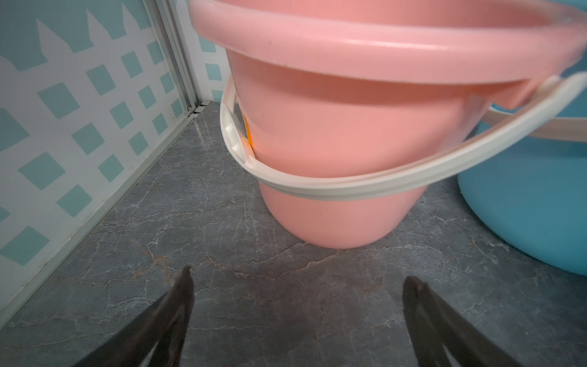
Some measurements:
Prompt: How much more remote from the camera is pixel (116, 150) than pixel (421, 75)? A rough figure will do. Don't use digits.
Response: Twenty-five centimetres

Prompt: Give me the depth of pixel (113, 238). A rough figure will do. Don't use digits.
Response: Twenty-two centimetres

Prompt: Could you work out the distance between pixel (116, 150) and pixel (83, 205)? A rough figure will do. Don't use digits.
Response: Eight centimetres

